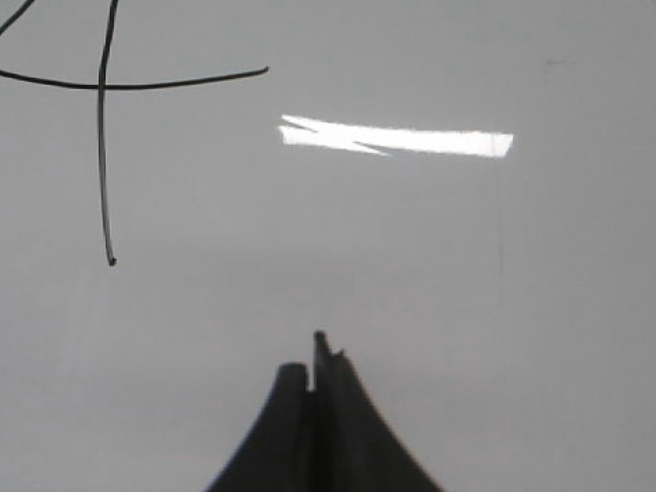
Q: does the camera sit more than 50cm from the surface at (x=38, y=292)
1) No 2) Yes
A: 1) No
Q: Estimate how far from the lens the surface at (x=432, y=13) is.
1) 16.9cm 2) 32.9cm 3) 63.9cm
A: 2) 32.9cm
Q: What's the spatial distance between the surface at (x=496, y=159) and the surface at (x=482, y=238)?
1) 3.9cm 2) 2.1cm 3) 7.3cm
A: 1) 3.9cm
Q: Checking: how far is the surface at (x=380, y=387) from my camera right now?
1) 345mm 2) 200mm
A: 1) 345mm
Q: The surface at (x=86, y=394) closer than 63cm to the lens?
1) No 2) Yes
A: 2) Yes
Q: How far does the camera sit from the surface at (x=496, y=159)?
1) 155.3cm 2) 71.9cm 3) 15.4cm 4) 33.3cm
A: 4) 33.3cm
